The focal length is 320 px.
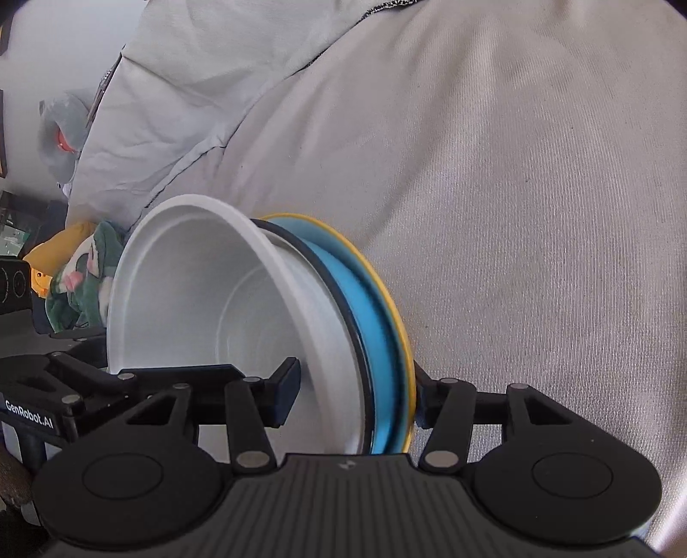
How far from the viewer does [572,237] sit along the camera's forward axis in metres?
0.13

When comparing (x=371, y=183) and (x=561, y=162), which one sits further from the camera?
(x=371, y=183)

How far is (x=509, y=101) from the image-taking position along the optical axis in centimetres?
16.7

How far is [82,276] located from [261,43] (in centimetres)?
83.9

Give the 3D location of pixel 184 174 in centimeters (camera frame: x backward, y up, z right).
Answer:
(-62.4, 25.2, -36.2)

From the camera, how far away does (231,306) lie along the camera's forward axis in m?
0.17

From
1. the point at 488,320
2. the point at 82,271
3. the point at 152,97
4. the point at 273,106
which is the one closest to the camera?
the point at 488,320

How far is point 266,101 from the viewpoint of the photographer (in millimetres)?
408

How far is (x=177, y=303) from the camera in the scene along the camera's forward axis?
153mm

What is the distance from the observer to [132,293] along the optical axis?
0.469ft

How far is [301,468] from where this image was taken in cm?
5.3

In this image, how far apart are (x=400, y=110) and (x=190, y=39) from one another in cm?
40.0

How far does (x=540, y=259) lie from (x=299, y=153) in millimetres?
249

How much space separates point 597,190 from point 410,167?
0.13m

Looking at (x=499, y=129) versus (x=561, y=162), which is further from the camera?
(x=499, y=129)

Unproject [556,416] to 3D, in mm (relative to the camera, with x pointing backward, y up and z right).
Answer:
(-65, -34, 55)

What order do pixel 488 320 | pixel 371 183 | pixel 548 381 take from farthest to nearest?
1. pixel 371 183
2. pixel 488 320
3. pixel 548 381

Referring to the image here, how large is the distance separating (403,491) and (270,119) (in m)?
0.41

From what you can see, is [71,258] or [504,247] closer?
[504,247]

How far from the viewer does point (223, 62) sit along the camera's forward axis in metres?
0.40

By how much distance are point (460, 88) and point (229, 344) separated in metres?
0.24

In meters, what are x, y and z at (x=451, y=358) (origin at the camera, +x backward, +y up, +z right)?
(-0.167, -0.039, 0.058)

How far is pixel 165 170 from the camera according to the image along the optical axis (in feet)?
2.23
